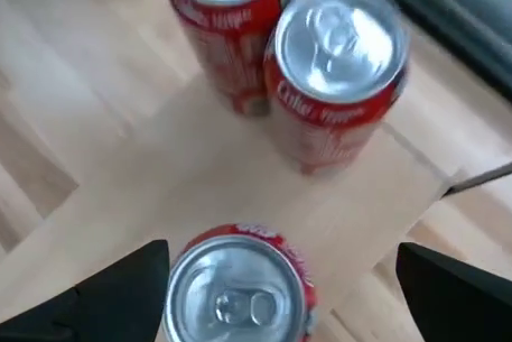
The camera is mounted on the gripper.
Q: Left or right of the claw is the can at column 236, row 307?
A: left
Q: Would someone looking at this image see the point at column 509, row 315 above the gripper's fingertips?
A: no
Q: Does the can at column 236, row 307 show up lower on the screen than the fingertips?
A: yes
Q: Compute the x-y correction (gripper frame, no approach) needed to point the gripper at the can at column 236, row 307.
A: left: 18 mm / down: 30 mm
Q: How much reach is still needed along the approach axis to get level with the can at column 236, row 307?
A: ~13 mm
